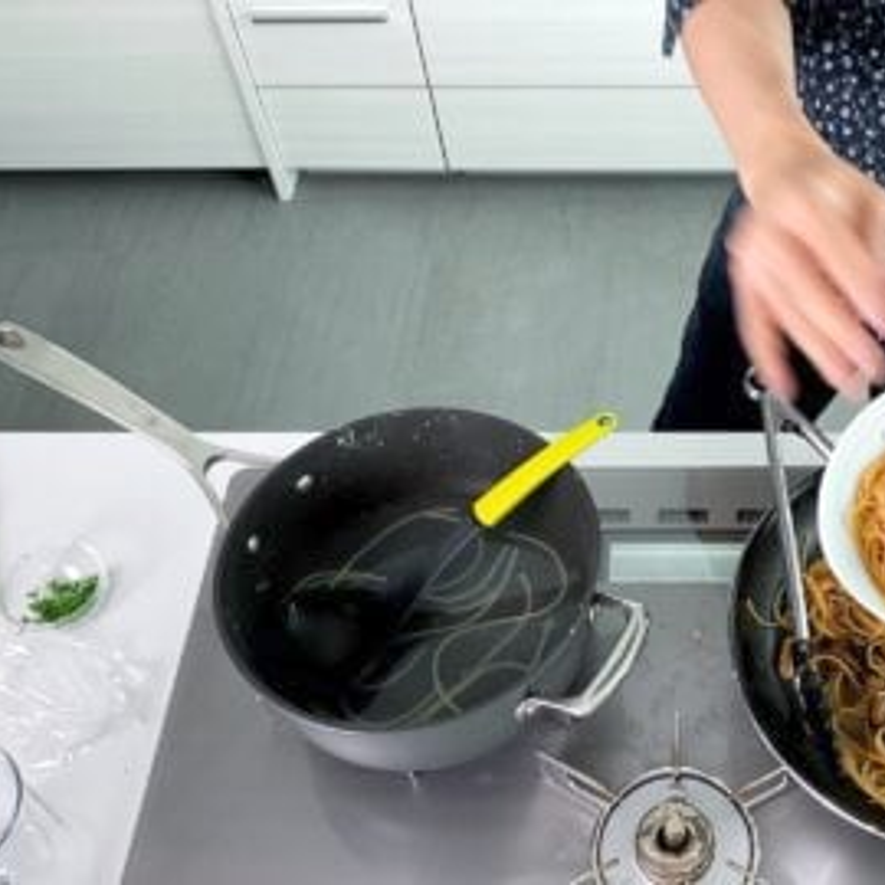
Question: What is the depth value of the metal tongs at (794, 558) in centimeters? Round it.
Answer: 114 cm

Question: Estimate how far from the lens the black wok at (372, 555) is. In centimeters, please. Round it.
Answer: 117 cm

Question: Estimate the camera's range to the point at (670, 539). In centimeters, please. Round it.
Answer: 129 cm

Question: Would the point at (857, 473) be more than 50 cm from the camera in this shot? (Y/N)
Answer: Y

